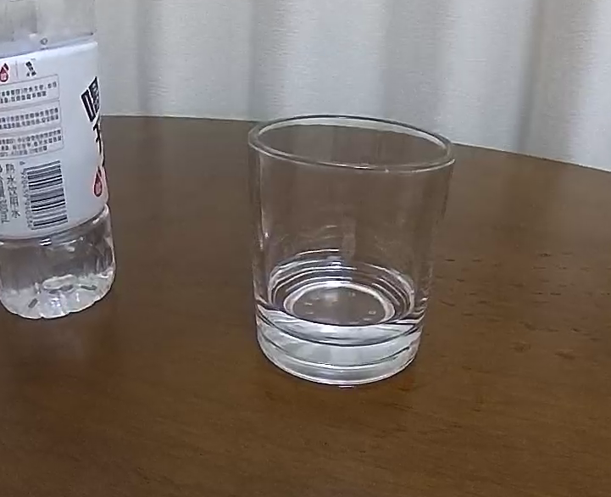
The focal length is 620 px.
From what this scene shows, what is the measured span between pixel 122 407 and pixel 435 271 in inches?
6.33

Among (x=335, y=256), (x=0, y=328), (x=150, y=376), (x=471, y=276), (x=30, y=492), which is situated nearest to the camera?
(x=30, y=492)

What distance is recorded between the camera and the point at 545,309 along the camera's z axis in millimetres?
269

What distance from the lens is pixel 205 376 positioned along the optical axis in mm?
222

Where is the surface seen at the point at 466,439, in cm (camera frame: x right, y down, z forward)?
(5.1, 6.0, 19.1)

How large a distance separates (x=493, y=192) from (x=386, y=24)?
223 millimetres

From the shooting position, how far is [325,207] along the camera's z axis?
7.60 inches

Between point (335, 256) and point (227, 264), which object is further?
point (227, 264)

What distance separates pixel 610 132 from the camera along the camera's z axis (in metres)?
0.497

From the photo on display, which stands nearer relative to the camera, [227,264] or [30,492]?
[30,492]

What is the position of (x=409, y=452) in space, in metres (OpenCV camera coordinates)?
(0.032, 0.062, 0.186)

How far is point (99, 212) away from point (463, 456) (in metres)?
0.175

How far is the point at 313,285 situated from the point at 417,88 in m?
0.398

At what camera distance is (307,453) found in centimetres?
18.6

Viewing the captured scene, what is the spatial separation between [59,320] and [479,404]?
17.3 centimetres

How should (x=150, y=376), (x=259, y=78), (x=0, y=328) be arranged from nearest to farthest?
(x=150, y=376) → (x=0, y=328) → (x=259, y=78)

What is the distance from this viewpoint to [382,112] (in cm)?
58.0

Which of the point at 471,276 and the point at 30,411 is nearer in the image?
the point at 30,411

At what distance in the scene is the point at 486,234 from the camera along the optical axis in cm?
34.4

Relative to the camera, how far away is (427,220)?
20.1 cm

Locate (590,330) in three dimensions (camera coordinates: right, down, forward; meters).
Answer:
(0.121, 0.032, 0.253)

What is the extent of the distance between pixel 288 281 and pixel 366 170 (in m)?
0.047

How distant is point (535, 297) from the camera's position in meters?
0.278
